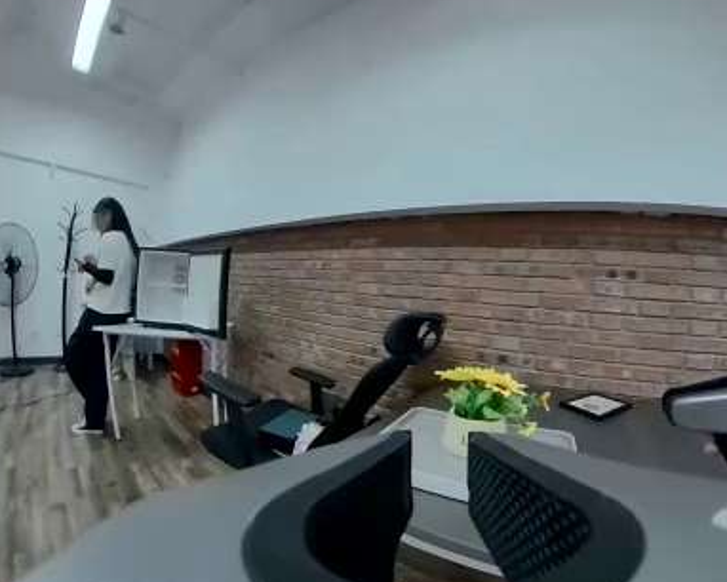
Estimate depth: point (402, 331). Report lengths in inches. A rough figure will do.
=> about 33 in
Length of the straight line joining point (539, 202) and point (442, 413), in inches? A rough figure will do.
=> about 30 in
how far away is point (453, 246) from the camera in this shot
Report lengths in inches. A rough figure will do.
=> about 45 in
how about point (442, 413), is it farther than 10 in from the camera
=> yes
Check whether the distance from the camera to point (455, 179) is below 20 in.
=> no
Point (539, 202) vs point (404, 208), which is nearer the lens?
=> point (539, 202)
